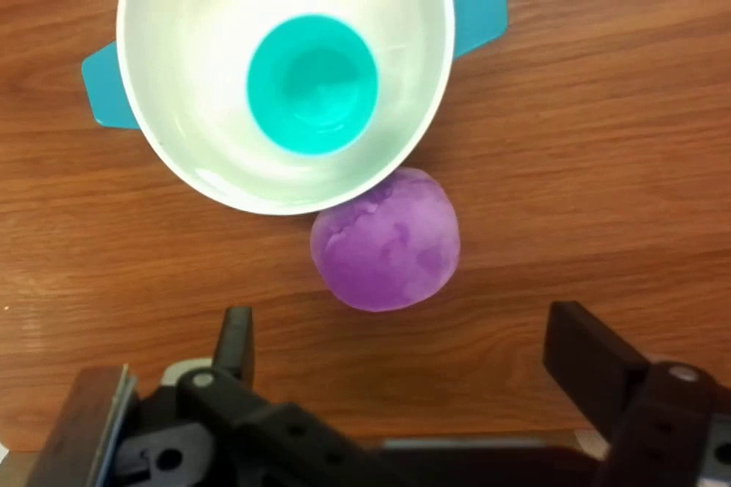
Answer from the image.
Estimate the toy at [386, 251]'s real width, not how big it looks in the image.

63 millimeters

